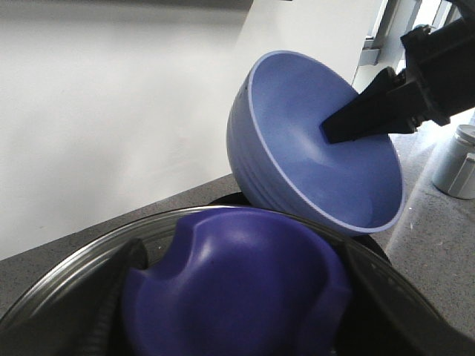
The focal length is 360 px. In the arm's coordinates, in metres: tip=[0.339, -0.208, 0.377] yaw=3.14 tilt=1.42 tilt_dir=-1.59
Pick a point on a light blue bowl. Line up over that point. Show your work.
Light blue bowl: pixel (345, 185)
Spot straight below the gripper: (236, 267)
Gap right in the picture: about 0.098 m
Gap up in the picture: about 0.164 m
Picture right, in the arm's axes = (cos(yaw), sin(yaw)) = (cos(3.14), sin(3.14)) = (-1.000, 0.002)
Picture up, in the arm's axes = (-sin(yaw), cos(yaw)) = (-0.002, -1.000)
Move = gap right * picture right + gap up * picture up = 0.098 * (-1.000, 0.002) + 0.164 * (-0.002, -1.000) = (-0.098, -0.164) m
Target = tip + move = (0.339, -0.208) + (-0.098, -0.164) = (0.241, -0.372) m
Length of the move = sqrt((-0.098)^2 + (-0.164)^2) = 0.191 m
Already lined up (within 0.02 m)? 0.191 >= 0.02, so no
